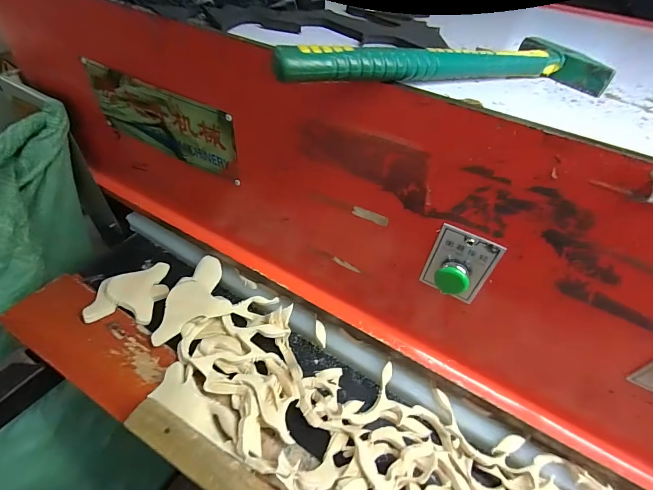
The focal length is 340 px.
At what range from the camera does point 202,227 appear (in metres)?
0.621

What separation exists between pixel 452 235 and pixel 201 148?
1.112 ft

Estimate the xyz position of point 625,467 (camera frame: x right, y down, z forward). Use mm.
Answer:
(349, 259, 392)

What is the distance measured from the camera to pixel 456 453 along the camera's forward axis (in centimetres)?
45.3

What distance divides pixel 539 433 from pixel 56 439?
99.0 cm

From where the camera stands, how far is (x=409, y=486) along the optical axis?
1.369 feet

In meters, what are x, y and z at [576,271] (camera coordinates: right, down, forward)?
(0.215, 0.023, 0.290)

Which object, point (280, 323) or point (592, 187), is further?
point (280, 323)

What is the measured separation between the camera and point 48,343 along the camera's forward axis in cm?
51.3

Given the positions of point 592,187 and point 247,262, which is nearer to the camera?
point 592,187

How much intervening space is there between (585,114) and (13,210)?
75.0 centimetres

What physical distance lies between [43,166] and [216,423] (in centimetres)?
49.7

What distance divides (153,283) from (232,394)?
25.0 centimetres

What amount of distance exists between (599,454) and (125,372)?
2.034 ft

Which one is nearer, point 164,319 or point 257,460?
point 257,460

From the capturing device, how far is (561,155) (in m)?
0.243

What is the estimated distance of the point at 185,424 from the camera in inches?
16.35

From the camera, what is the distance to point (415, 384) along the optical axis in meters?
0.490

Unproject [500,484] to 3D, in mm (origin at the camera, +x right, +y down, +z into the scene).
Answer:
(224, 307, 431)

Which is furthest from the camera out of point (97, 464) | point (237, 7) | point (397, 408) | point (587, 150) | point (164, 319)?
point (97, 464)

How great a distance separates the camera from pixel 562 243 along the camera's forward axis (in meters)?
0.282

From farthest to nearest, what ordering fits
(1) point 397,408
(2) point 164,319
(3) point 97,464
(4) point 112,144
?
(3) point 97,464 → (4) point 112,144 → (2) point 164,319 → (1) point 397,408

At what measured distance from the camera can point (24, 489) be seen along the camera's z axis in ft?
2.592
